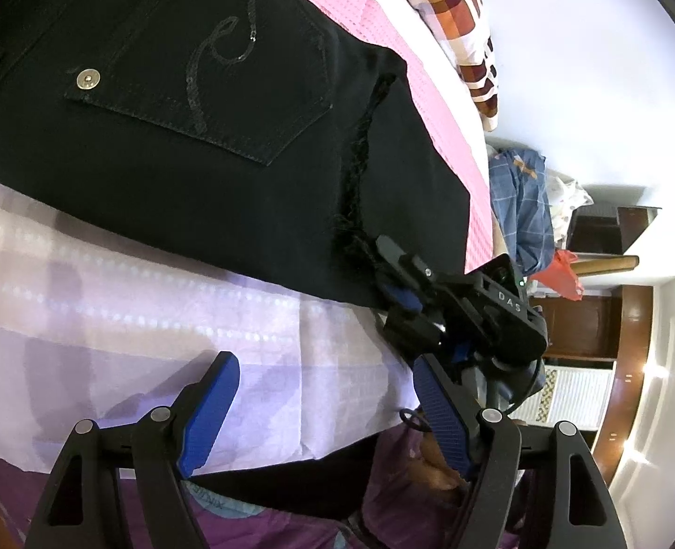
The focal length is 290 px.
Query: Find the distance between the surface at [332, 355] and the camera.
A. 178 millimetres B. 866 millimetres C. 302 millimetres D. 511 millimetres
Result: A
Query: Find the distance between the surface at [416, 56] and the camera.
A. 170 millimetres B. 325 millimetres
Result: B
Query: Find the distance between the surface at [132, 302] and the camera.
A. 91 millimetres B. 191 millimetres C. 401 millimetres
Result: A
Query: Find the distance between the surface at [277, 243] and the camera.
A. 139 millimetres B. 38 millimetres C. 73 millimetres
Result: A
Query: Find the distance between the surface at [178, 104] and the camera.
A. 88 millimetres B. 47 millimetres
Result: A
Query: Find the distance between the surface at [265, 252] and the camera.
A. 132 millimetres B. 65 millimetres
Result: A
